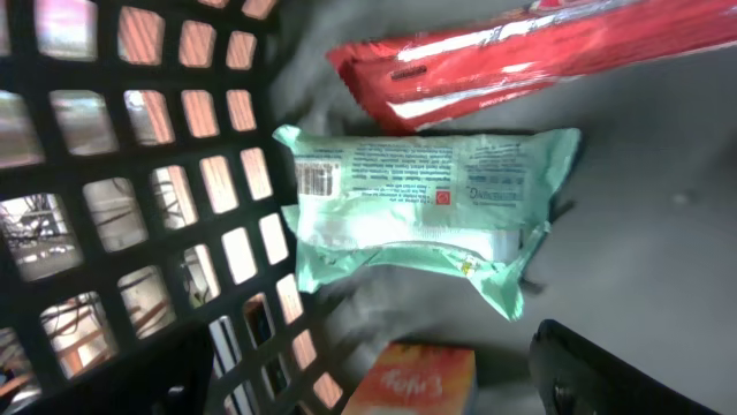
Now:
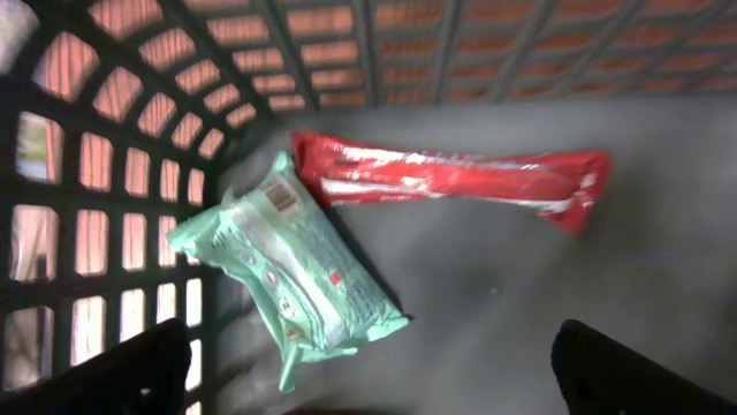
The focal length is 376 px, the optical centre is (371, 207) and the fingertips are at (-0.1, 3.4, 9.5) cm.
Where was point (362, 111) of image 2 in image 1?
out of view
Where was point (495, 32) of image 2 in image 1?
out of view
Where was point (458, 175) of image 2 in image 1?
[606, 33]
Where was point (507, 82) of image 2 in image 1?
out of view
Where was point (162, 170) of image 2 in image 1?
[186, 105]
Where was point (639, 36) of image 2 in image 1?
out of view
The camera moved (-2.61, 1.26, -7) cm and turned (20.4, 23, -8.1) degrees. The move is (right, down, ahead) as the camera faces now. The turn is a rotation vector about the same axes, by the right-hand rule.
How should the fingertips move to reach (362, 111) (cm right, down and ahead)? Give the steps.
Same point in image 1: out of view, so can't triangulate
Depth ≈ 23.5 cm
Right of the camera = (x − centre x) × depth / focal length = (362 − 371) × 23.5 / 376 = -0.6 cm
Down from the camera = (y − centre y) × depth / focal length = (111 − 207) × 23.5 / 376 = -6.0 cm
From the fingertips = (right, down, depth) − fingertips = (-0.6, -6.0, 23.5) − (-0.1, 3.4, 9.5) = (-0.5, -9.4, 14.0) cm
If I closed now, would that point be between the fingertips? no
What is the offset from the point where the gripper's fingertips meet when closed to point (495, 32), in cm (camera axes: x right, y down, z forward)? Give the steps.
Same point in image 1: out of view, so can't triangulate
Depth ≈ 16.2 cm
Right of the camera = (x − centre x) × depth / focal length = (495 − 371) × 16.2 / 376 = 5.3 cm
Down from the camera = (y − centre y) × depth / focal length = (32 − 207) × 16.2 / 376 = -7.5 cm
From the fingertips = (right, down, depth) − fingertips = (5.3, -7.5, 16.2) − (-0.1, 3.4, 9.5) = (5.4, -10.9, 6.7) cm
If I closed now, would that point be between the fingertips? no
